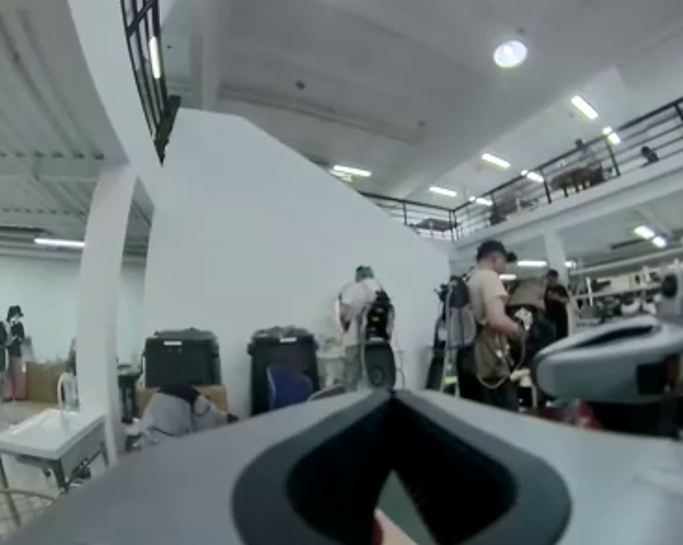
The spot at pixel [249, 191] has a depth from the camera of 124 inches.
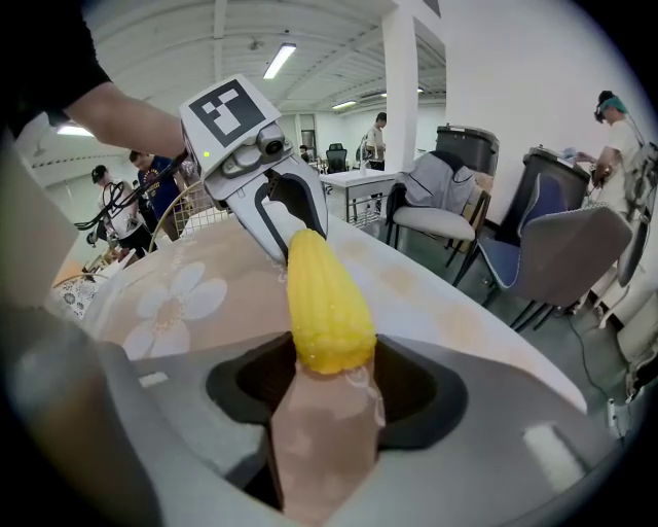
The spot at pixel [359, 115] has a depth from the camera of 159 inches.
